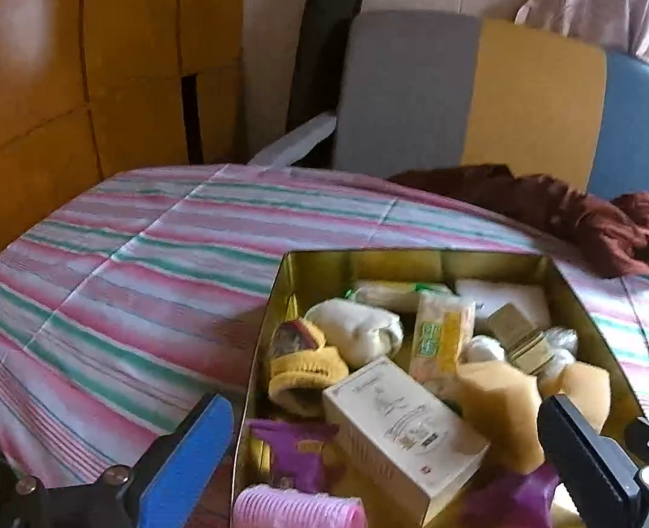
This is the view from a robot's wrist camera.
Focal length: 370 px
[request] How far off is the matt white card box at <406, 432> from whoever took this picture (mm)? No need to be exact. Digits only.
[reply] 193
[request] Give the depth of the ribbed pink plastic roller at <300, 522> relative to the camera. (Unit: mm) No need to be exact. Digits only.
[reply] 146
[request] Is it pixel <409, 341> or pixel <392, 117> that's closer to the camera?
[reply] pixel <409, 341>
[request] What depth would a depth sensor at the camera report for pixel <193, 286> (mm)? No need to be exact. Digits only.
[reply] 408
[request] What depth would a depth sensor at the camera report for pixel <375, 387> (mm)? No need to be exact. Digits only.
[reply] 223
[request] From this vantage point, how far off is pixel <504, 486> (mm)? No need to be exact. Digits only.
[reply] 171
[request] Pick the nearer of pixel <387, 238> and pixel <632, 336>.
[reply] pixel <632, 336>
